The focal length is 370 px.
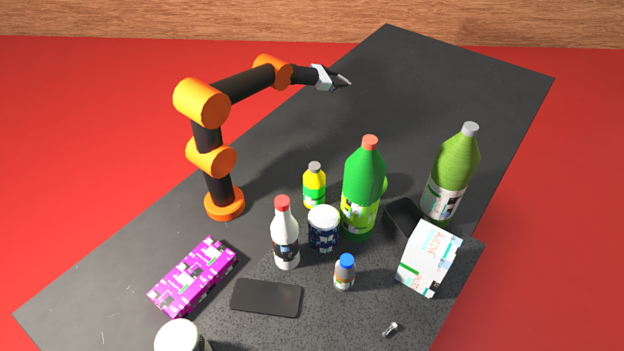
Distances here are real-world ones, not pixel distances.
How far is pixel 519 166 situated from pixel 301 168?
64.67 inches

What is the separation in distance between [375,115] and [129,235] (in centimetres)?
83.4

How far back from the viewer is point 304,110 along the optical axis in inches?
50.39

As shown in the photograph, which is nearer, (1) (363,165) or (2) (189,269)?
(1) (363,165)

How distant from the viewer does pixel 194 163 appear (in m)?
0.848

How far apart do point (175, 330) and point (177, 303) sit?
0.417 ft

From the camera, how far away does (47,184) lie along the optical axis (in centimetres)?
206.2

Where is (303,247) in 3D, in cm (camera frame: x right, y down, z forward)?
(-2.2, 17.9, 91.8)

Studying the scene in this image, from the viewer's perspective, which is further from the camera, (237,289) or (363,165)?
(237,289)

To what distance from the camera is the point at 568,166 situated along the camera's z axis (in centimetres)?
216.5

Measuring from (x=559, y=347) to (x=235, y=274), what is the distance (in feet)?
4.662

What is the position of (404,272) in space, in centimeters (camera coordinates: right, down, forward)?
(20.5, 21.6, 82.3)

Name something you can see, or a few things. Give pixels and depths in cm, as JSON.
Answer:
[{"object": "box", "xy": [193, 278], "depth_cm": 82.0}, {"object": "bottle", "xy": [345, 273], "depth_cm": 78.0}, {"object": "bin", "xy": [403, 219], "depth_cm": 97.2}]

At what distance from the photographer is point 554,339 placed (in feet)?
4.989

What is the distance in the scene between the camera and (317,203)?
0.978 metres

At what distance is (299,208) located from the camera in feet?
3.283

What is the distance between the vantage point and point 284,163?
43.79 inches
